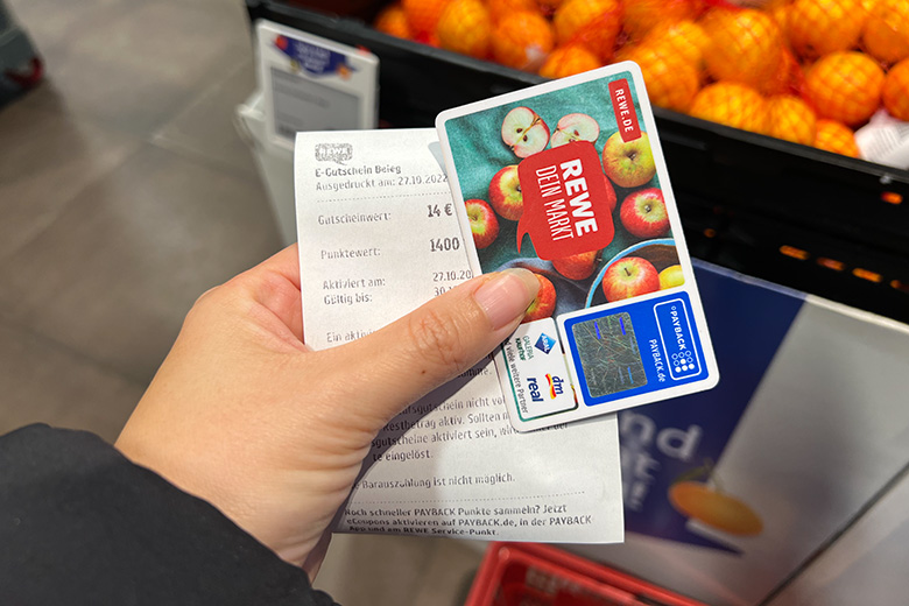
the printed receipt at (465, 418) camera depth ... 0.21 m
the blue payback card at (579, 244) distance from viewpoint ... 0.20 m
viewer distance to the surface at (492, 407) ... 0.21 m
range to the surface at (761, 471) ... 0.28 m
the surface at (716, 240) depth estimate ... 0.25 m
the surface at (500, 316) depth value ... 0.19 m
